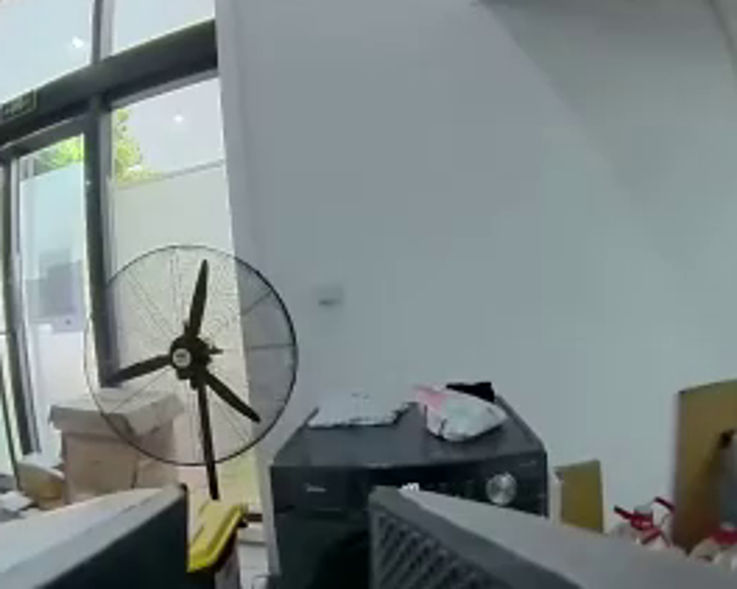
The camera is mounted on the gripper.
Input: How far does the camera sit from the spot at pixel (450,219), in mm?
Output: 1792 mm.
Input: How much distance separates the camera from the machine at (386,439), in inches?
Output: 43.6 in.
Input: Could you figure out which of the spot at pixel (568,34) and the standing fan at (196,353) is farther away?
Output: The spot at pixel (568,34).
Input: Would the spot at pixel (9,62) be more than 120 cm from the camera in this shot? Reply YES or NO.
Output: YES.
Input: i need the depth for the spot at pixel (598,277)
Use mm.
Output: 1756 mm.
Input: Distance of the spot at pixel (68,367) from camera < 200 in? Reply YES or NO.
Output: YES.
